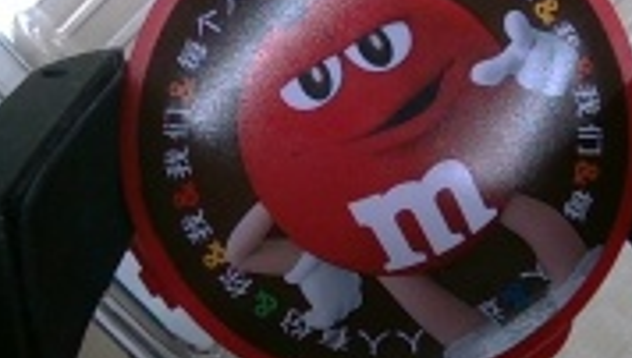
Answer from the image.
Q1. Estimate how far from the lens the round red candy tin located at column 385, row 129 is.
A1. 3.5 inches

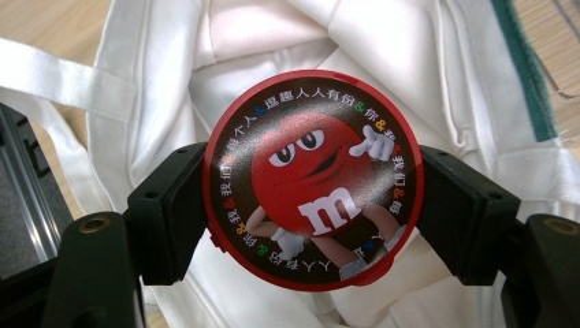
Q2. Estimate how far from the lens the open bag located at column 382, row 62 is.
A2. 7.6 inches

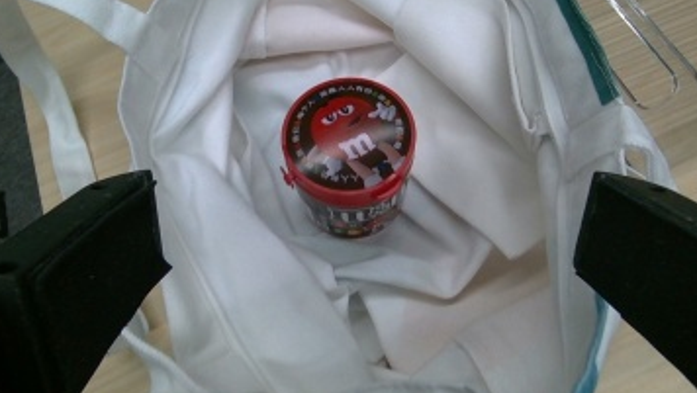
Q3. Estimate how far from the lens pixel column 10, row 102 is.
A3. 40.7 inches

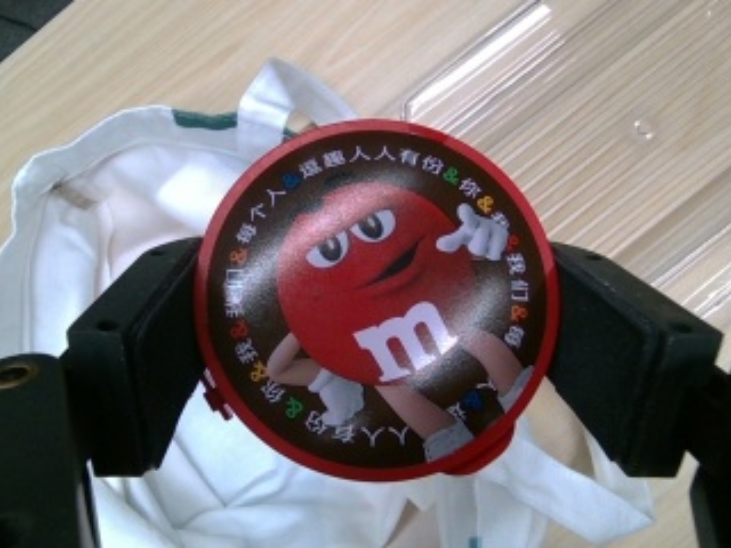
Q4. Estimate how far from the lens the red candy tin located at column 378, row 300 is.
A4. 3.5 inches

